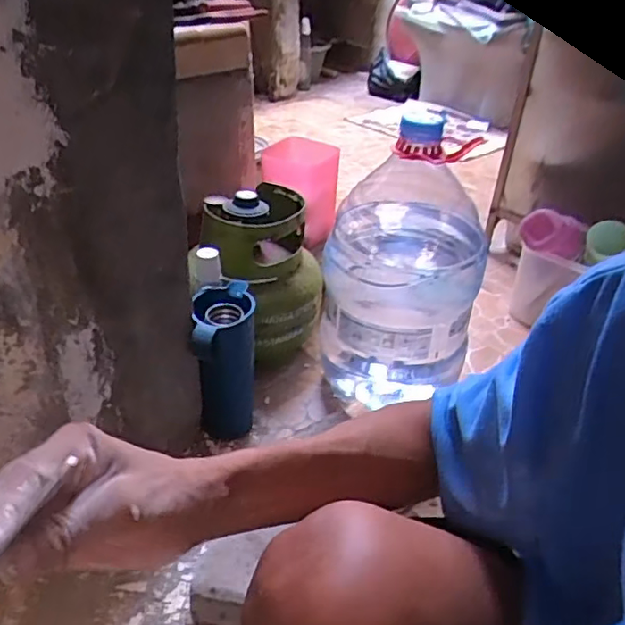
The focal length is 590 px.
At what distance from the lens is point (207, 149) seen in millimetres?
1167

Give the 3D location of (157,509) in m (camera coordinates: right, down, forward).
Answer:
(-0.079, 0.100, 0.300)

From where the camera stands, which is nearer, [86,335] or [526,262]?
[86,335]

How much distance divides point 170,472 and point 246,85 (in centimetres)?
94.4

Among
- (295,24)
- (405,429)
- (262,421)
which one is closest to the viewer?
(405,429)

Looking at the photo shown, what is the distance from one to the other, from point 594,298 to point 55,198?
487mm

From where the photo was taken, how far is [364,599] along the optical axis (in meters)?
0.299

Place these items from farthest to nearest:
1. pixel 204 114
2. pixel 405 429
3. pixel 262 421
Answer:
pixel 204 114 → pixel 262 421 → pixel 405 429

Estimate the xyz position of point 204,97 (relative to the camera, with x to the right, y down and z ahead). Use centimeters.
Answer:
(-19.4, -38.4, 105.6)

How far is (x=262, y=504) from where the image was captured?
36.7cm

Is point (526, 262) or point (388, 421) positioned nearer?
point (388, 421)

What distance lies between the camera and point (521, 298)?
1.234m

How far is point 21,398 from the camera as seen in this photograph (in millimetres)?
652

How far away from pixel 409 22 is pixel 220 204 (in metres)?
1.909

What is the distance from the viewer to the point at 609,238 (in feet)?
3.635

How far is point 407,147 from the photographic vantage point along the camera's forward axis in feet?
2.579

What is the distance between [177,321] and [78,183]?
0.223m

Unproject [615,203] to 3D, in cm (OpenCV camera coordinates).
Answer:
(67.2, -24.3, 131.0)

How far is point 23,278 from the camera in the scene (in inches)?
23.19

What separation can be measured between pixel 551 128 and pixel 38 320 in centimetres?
109.9

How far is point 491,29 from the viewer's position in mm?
2067

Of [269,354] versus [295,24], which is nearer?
[269,354]

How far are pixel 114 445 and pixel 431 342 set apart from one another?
0.625m
